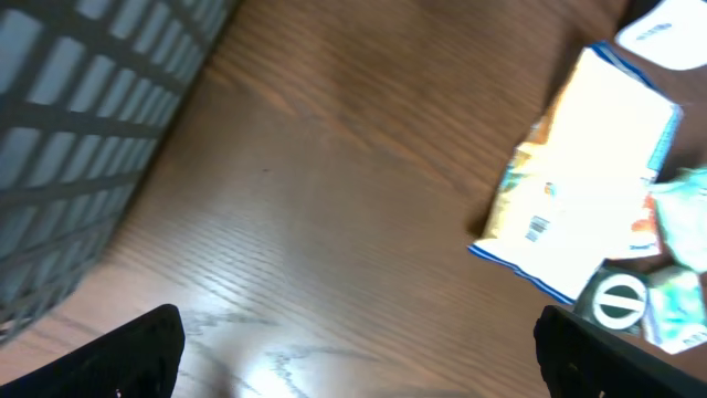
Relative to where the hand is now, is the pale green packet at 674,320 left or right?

right

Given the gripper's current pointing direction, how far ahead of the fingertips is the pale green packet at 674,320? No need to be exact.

20 centimeters

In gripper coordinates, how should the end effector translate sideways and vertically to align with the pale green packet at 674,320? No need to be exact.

32 centimeters to the right; 19 centimeters down

